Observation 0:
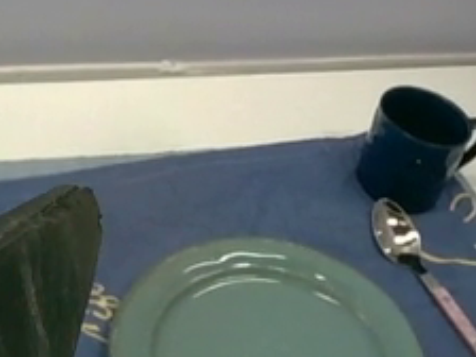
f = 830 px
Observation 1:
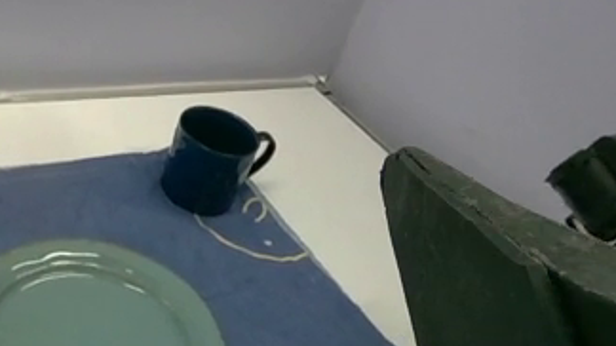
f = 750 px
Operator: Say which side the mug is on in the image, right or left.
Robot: left
